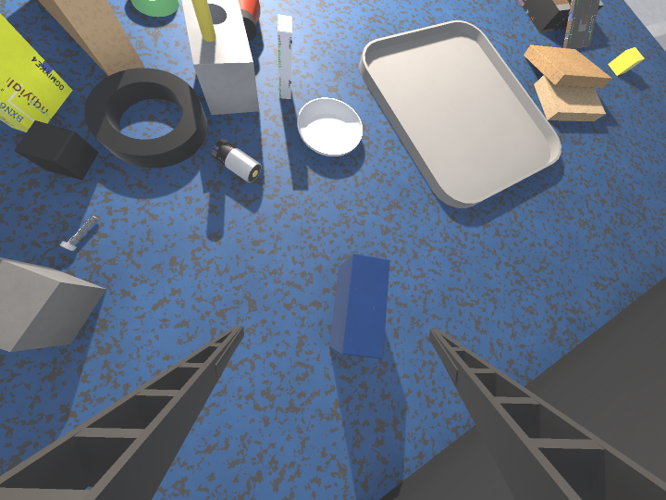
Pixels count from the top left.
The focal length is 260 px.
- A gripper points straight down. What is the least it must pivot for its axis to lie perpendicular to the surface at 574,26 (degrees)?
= 37
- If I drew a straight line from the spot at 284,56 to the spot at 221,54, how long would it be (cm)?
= 6.8
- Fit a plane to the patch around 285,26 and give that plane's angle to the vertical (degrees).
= 90
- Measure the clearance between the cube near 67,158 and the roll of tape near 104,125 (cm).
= 1.0
